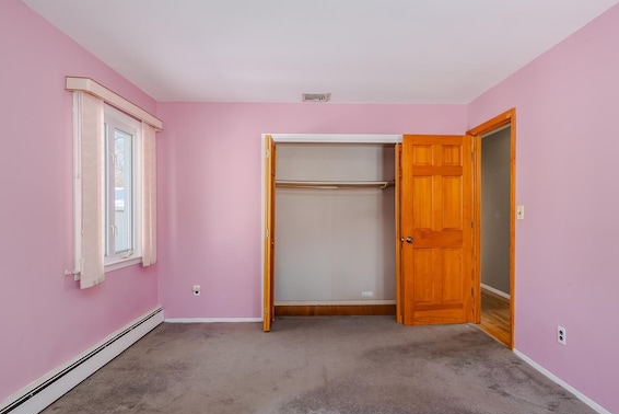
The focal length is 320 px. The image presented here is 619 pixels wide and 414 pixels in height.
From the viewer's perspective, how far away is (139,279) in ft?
11.0

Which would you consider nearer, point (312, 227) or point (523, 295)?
point (523, 295)

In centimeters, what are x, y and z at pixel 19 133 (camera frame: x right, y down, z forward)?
(-175, -44, 202)

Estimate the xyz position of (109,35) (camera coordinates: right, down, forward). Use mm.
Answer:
(-1443, -1239, 2419)

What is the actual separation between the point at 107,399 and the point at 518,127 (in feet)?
12.6

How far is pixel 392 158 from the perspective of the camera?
430 centimetres

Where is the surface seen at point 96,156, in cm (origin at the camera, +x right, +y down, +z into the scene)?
(-166, -40, 259)

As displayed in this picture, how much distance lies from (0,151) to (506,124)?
3899 millimetres

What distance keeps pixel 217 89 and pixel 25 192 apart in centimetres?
192

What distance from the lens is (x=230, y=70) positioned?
293 cm

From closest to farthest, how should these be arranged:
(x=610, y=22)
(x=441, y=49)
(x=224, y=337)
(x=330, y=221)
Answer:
(x=610, y=22) < (x=441, y=49) < (x=224, y=337) < (x=330, y=221)

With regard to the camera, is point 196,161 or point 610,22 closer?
point 610,22

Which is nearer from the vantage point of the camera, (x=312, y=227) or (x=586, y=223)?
(x=586, y=223)

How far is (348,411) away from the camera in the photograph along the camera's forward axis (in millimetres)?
1971

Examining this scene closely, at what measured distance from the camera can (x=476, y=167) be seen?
3.53m

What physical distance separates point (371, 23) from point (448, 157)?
1910mm

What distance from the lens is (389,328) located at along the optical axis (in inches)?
136

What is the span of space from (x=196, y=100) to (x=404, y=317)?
3406 mm

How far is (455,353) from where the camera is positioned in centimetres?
277

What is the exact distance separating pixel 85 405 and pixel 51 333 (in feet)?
1.75

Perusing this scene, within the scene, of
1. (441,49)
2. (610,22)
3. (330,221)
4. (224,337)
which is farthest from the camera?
(330,221)

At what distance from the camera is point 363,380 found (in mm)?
2347

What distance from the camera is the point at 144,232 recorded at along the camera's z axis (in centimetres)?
338
